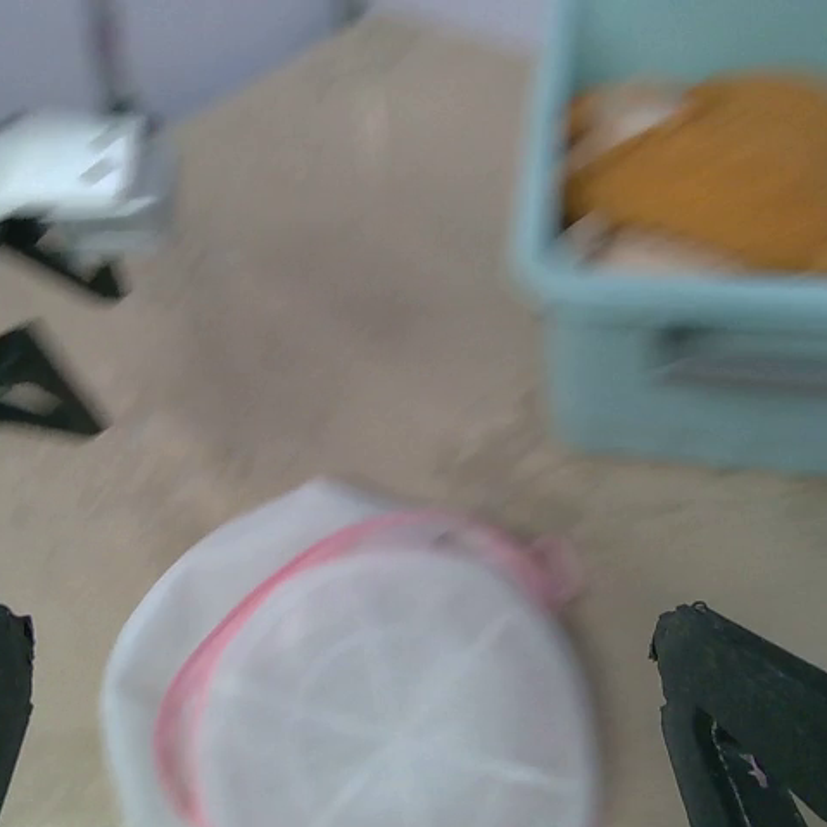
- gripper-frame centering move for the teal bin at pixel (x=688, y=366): Right: 133 mm, then down: 27 mm
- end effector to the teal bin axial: 172 mm
